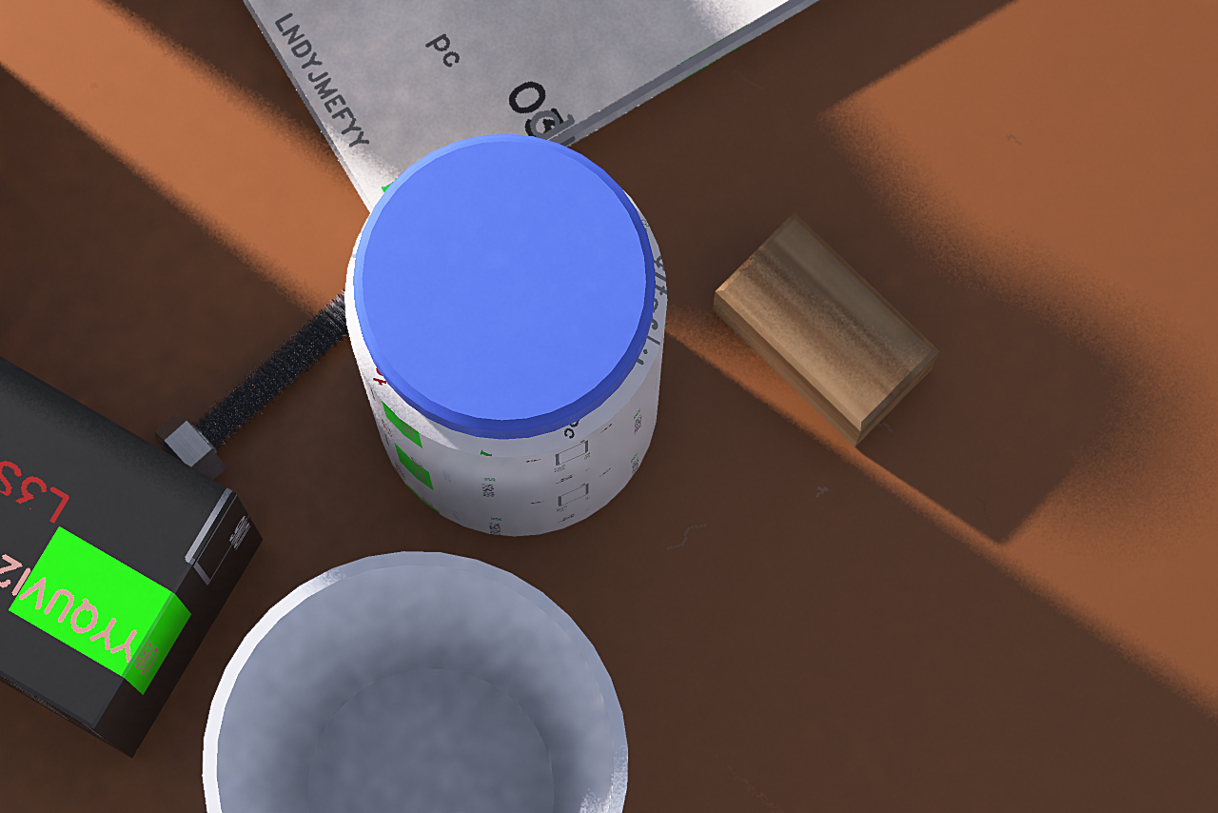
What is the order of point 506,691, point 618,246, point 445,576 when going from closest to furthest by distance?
point 618,246 → point 445,576 → point 506,691

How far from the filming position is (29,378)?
3.146 ft

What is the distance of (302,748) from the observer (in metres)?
1.012

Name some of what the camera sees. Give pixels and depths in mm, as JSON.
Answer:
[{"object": "block", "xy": [824, 329], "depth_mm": 1016}]

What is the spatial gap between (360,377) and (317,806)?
10.3 cm

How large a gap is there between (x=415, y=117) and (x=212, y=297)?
66 millimetres

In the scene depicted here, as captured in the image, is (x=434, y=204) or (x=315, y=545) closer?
(x=434, y=204)

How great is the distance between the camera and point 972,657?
3.385ft

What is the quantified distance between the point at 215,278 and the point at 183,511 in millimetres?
106

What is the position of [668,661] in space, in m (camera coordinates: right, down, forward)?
(0.014, 0.060, 1.031)

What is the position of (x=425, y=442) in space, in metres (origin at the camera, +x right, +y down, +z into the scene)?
(-0.039, 0.008, 0.915)

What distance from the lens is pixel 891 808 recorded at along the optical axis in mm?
1026

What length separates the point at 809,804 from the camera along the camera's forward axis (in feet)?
3.366

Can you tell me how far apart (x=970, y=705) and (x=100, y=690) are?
0.699 feet

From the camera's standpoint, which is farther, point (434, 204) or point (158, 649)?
point (158, 649)

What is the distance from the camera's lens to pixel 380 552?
1035 mm

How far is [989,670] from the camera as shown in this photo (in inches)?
40.60

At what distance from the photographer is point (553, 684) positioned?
0.981 metres
